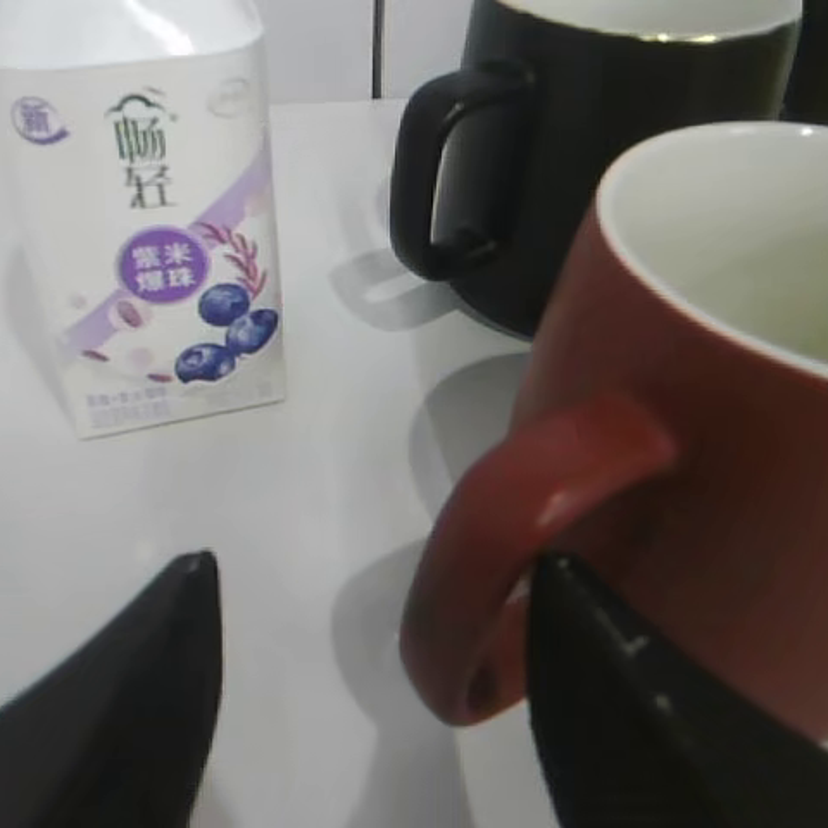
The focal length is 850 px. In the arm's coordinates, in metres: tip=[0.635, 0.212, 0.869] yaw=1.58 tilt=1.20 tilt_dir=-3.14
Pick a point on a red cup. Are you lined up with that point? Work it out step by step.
Red cup: at (704, 444)
Going straight down, the gripper lands at: (358, 756)
Gap right in the picture ≈ 0.046 m
Gap up in the picture ≈ 0.015 m
Picture right, in the arm's axes = (cos(yaw), sin(yaw)) = (cos(1.58), sin(1.58)) = (-0.009, 1.000)
Picture up, in the arm's axes = (-sin(yaw), cos(yaw)) = (-1.000, -0.009)
Move = gap right × picture right + gap up × picture up = 0.046 × (-0.009, 1.000) + 0.015 × (-1.000, -0.009) = (-0.015, 0.046) m
Goal = tip + move = (0.635, 0.212) + (-0.015, 0.046) = (0.620, 0.258) m
Distance to move = √((-0.015)² + 0.046²) = 0.048 m
Lined up (within 0.02 m)? 0.048 ≥ 0.02, so no
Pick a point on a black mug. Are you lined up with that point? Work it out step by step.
Black mug: at (563, 85)
Going straight down, the gripper lands at: (358, 756)
Gap right in the picture ≈ 0.045 m
Gap up in the picture ≈ 0.131 m
Picture right, in the arm's axes = (cos(yaw), sin(yaw)) = (cos(1.58), sin(1.58)) = (-0.009, 1.000)
Picture up, in the arm's axes = (-sin(yaw), cos(yaw)) = (-1.000, -0.009)
Move = gap right × picture right + gap up × picture up = 0.045 × (-0.009, 1.000) + 0.131 × (-1.000, -0.009) = (-0.131, 0.044) m
Goal = tip + move = (0.635, 0.212) + (-0.131, 0.044) = (0.504, 0.256) m
Distance to move = √((-0.131)² + 0.044²) = 0.138 m
Lined up (within 0.02 m)? 0.138 ≥ 0.02, so no
